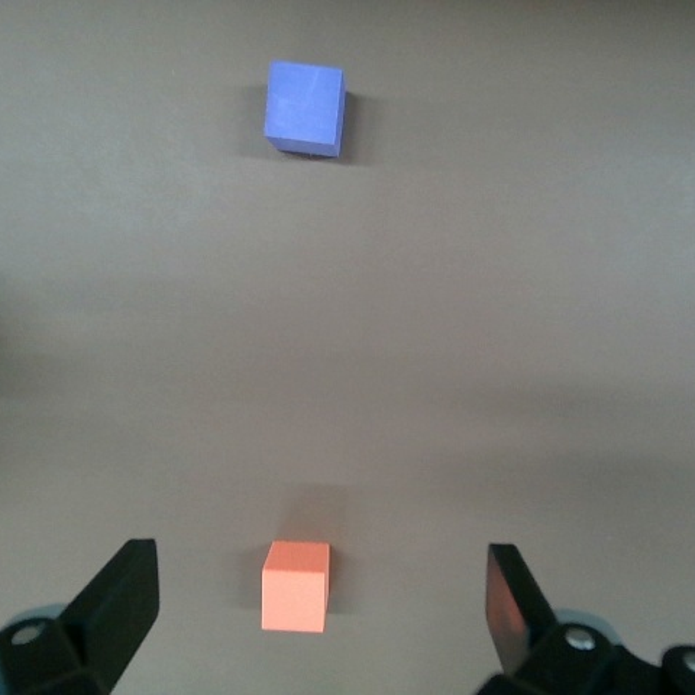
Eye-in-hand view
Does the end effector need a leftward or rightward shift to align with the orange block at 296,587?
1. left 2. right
1
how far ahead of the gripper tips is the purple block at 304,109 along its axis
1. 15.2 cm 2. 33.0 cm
2
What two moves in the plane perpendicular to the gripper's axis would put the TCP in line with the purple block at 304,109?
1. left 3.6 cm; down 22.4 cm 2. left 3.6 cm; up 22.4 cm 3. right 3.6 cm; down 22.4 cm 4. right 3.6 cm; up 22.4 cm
2
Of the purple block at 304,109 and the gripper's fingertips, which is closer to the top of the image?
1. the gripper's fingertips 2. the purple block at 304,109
2
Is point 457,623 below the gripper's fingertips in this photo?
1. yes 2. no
1
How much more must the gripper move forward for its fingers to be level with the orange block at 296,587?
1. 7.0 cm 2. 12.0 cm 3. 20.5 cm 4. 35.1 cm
4
